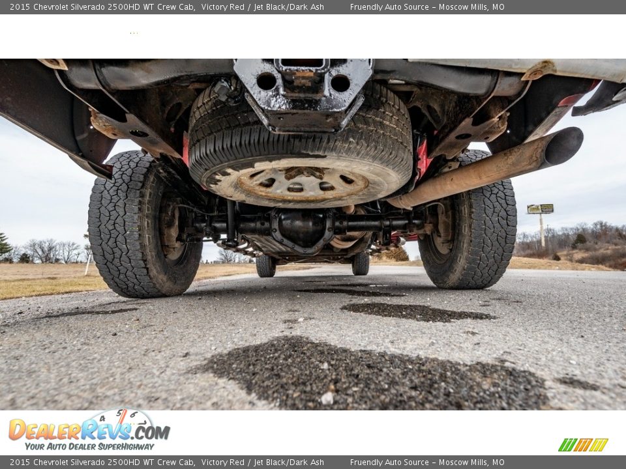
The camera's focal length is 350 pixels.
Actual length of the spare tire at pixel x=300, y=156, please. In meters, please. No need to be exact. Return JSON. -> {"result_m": 0.74}
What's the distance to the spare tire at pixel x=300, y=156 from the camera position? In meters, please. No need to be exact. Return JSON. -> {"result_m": 1.11}
